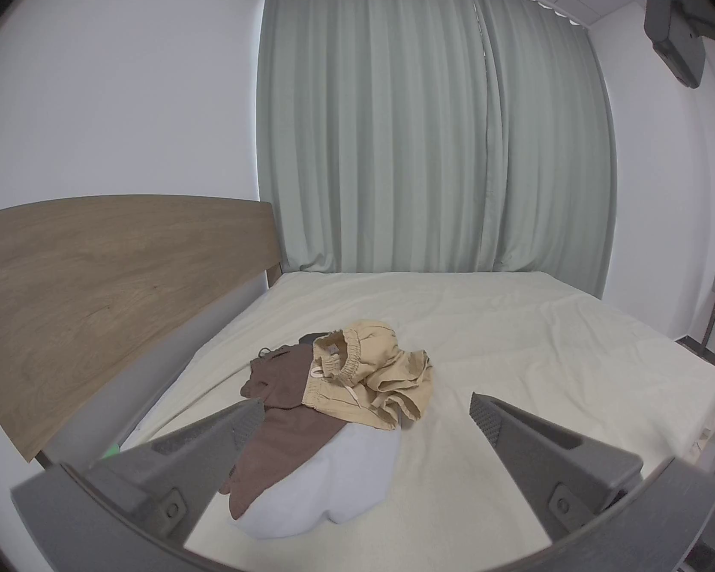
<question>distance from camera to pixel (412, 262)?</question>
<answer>1.47 meters</answer>
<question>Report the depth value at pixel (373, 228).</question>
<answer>1.39 meters</answer>
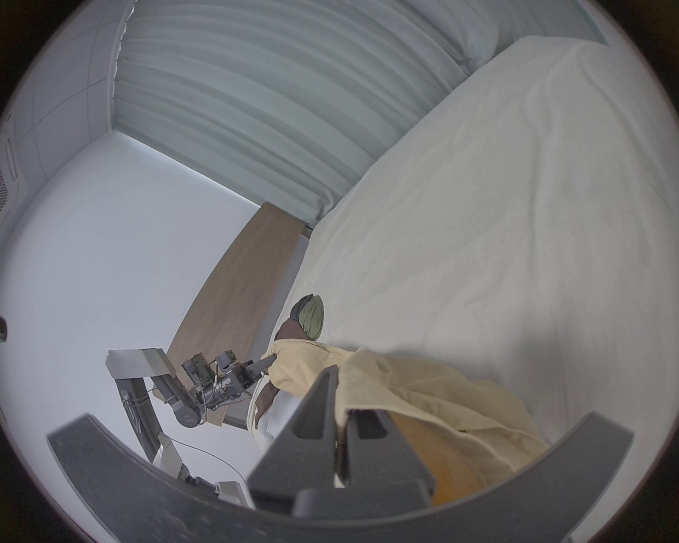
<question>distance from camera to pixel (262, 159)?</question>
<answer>1.12 meters</answer>
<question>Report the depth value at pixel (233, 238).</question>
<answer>1.20 meters</answer>
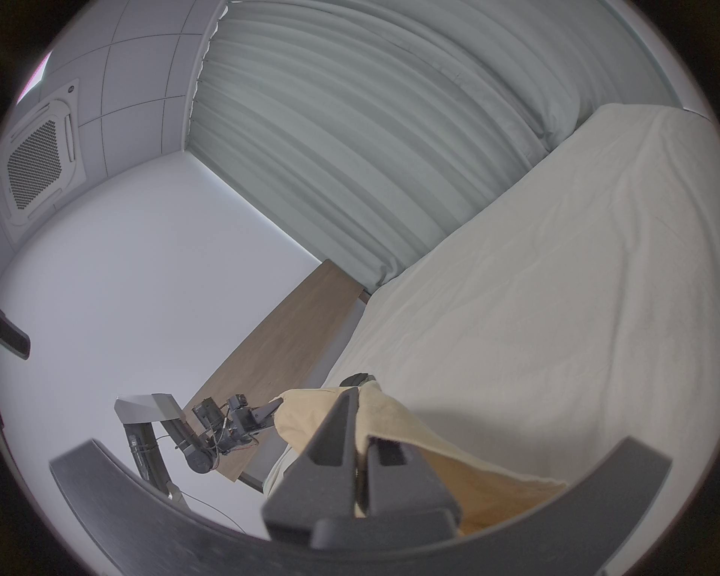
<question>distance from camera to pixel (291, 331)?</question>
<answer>1.11 meters</answer>
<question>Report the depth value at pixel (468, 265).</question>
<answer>0.65 meters</answer>
